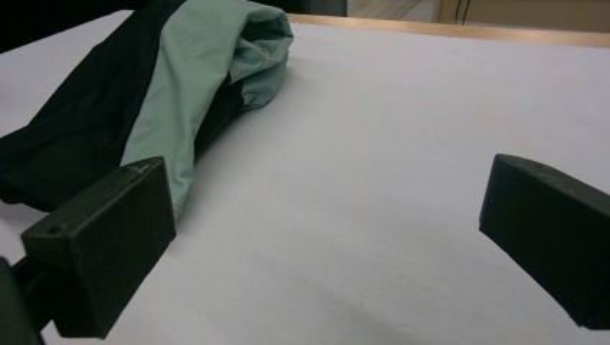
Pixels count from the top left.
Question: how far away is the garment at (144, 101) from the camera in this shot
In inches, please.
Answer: 8.6 in

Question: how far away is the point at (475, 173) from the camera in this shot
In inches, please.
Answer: 7.9 in

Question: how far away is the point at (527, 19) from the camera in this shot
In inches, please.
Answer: 47.6 in

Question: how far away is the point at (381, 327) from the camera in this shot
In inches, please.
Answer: 5.4 in

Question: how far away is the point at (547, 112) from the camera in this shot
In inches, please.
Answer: 9.4 in

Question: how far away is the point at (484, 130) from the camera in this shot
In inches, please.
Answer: 9.1 in

